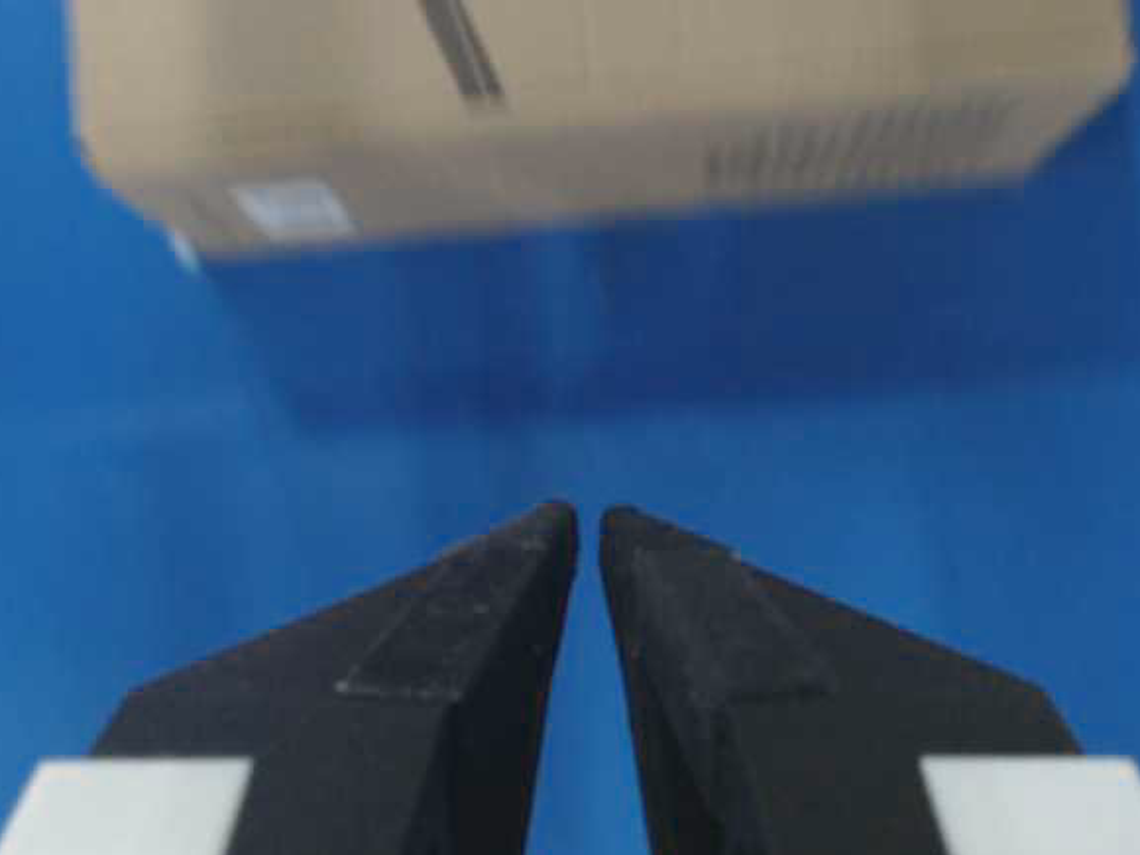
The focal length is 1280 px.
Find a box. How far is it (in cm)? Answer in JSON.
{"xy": [584, 109], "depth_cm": 24.9}
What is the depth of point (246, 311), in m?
0.311
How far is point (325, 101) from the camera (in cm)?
24.8
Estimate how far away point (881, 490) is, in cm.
30.5
